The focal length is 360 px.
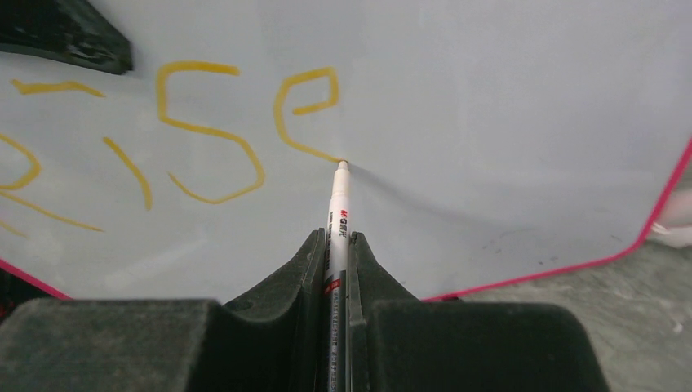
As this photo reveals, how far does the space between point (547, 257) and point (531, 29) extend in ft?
0.621

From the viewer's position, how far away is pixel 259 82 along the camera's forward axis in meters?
0.152

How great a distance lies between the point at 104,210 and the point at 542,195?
0.845ft

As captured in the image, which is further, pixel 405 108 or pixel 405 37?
pixel 405 108

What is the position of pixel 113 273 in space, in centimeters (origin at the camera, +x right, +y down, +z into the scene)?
(-15.7, 5.2, 23.0)

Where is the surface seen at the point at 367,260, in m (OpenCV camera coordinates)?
(0.005, 0.019, 0.105)

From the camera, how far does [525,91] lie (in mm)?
168

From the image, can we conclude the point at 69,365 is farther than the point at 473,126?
No

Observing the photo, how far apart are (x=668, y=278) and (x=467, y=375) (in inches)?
14.60

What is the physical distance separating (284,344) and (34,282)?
0.896 ft

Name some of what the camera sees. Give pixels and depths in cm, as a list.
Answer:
- white marker pen [337, 208]: 15.1 cm

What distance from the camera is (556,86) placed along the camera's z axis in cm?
16.8

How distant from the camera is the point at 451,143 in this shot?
0.608ft

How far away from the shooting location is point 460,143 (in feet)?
0.610

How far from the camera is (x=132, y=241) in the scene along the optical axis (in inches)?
8.36

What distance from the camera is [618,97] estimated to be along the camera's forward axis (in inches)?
6.91

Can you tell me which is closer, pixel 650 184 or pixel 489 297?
pixel 650 184

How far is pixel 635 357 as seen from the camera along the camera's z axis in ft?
0.944
